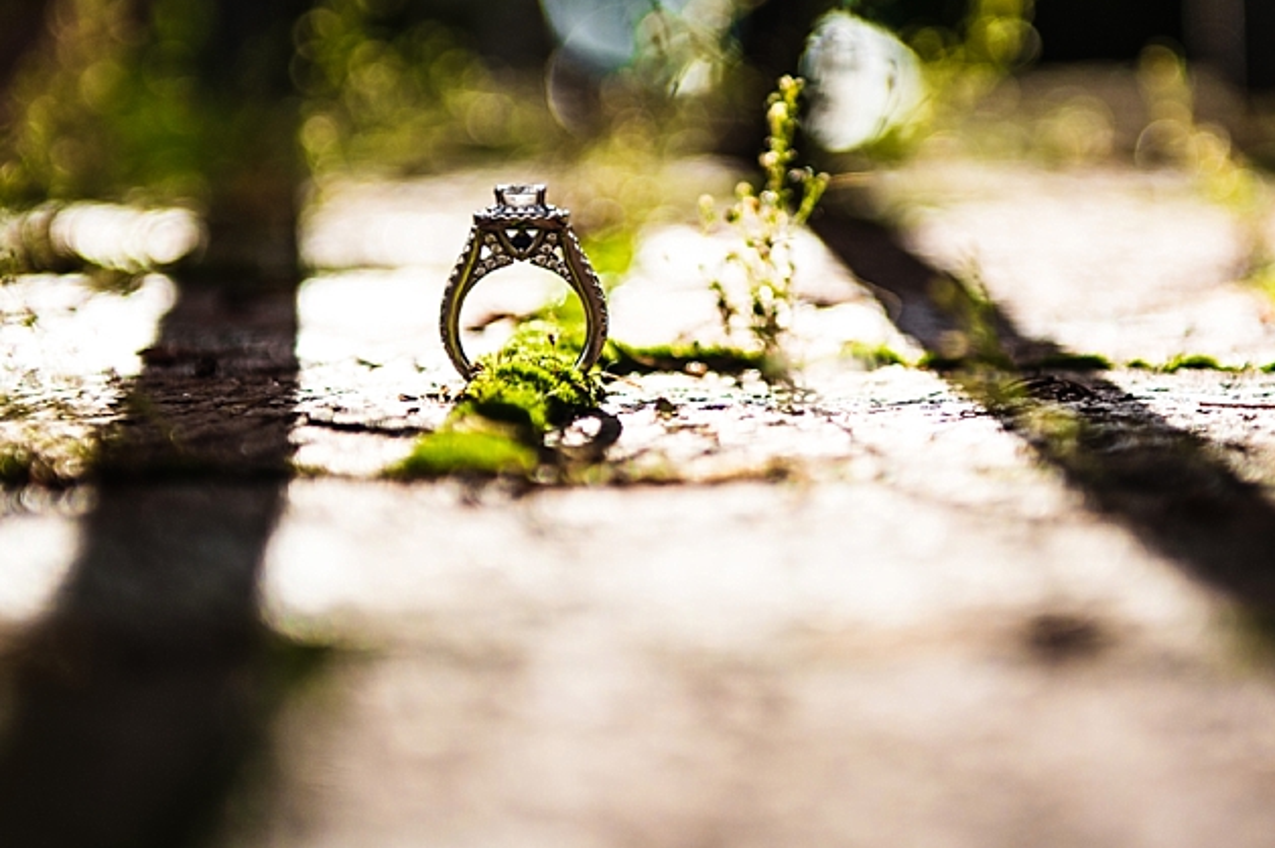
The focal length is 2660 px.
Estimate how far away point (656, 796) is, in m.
0.22
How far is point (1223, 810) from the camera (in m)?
0.22
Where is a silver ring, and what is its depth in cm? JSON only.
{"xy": [532, 246], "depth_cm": 32.5}
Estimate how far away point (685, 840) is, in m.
0.22
